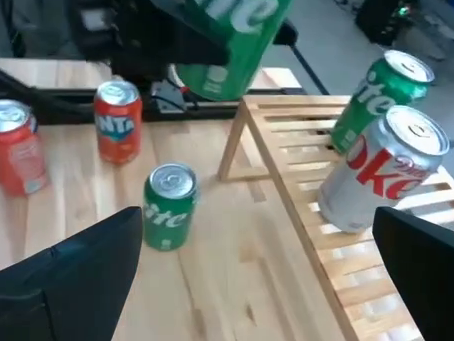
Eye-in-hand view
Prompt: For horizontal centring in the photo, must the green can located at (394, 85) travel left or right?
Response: left

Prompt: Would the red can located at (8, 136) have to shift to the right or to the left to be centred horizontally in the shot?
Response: right

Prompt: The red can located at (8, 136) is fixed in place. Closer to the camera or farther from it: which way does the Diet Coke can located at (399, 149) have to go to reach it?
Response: farther

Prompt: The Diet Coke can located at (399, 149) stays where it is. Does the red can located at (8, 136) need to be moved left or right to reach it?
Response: right

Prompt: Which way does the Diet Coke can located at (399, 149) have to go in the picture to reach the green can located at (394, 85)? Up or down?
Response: up

